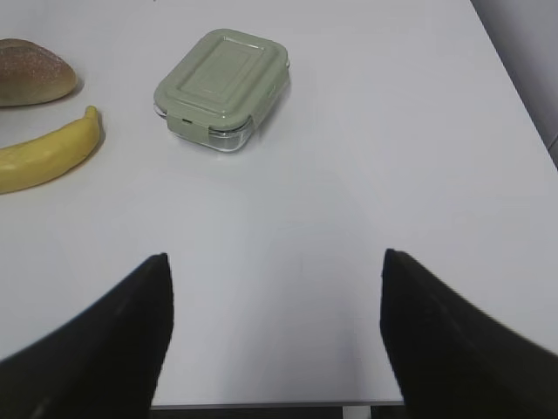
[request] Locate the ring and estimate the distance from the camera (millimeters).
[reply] can't see any ring
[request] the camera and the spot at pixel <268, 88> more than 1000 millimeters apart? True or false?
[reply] false
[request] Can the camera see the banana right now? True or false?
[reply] true
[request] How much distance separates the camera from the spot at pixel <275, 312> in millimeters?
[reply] 342
